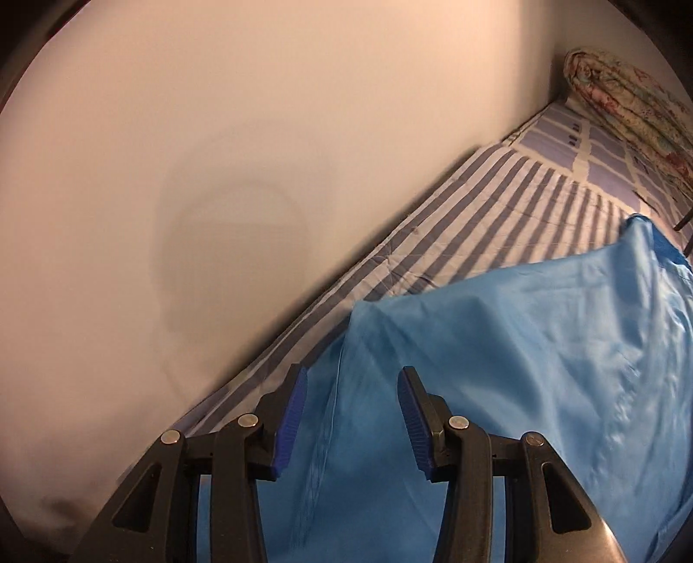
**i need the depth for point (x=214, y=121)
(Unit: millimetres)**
112 millimetres

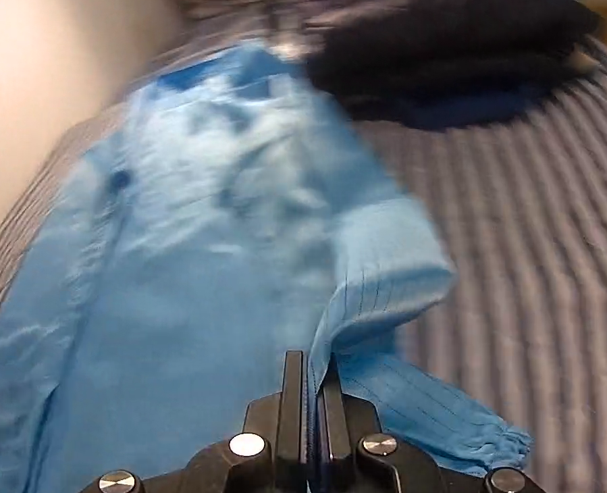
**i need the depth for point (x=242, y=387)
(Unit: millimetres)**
258 millimetres

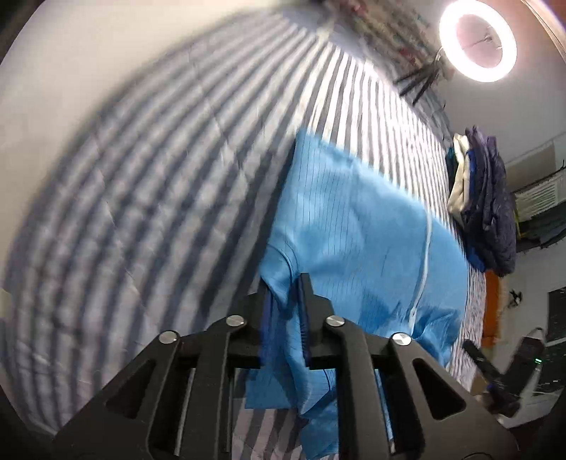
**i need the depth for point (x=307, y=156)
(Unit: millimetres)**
193 millimetres

